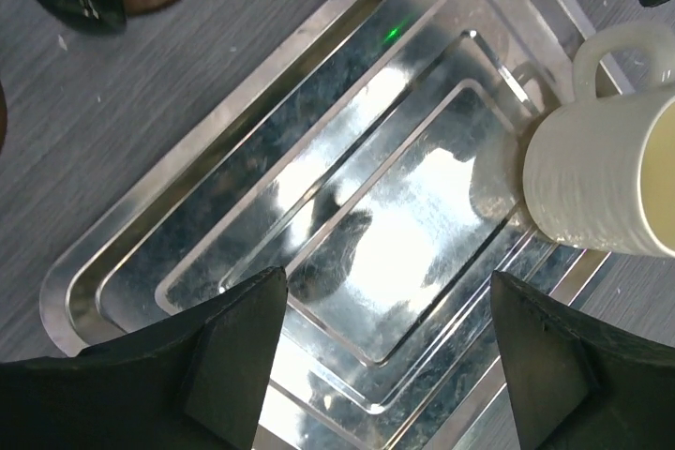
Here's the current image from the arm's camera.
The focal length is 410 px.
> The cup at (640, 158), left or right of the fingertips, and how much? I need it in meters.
0.122 meters to the right.
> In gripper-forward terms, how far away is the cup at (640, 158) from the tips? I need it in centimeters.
6.8 centimeters.
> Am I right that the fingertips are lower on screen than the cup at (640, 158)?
Yes.
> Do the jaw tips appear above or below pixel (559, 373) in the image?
Above.
